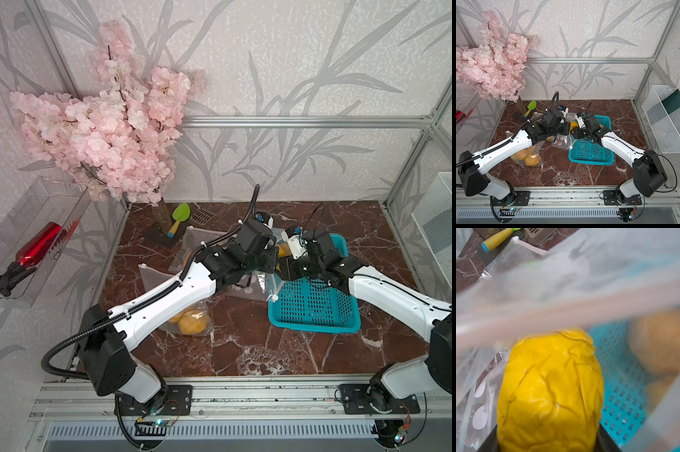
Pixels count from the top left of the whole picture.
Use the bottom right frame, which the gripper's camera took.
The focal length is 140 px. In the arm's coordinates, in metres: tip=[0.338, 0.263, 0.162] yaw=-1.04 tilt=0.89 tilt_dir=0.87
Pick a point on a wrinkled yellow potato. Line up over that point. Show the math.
Wrinkled yellow potato: pixel (550, 395)
Going straight down, the gripper lands at: (548, 421)
Error right in the image ~ 0.016 m
Error up in the image ~ 0.015 m
Image right, in the arm's axes = (cos(yaw), sin(yaw)) = (cos(-1.04), sin(-1.04)) = (0.506, -0.862)
Image up, in the arm's axes = (-sin(yaw), cos(yaw)) = (0.862, 0.506)
Move = error right * image right + error up * image up = 0.016 * (0.506, -0.862) + 0.015 * (0.862, 0.506) = (0.021, -0.006) m
Target = tip + move = (0.338, 0.263) + (0.021, -0.006) = (0.359, 0.257) m
Distance to move = sqrt(0.021**2 + (-0.006)**2) = 0.022 m
Lined up already (within 0.02 m)? 0.022 >= 0.02, so no
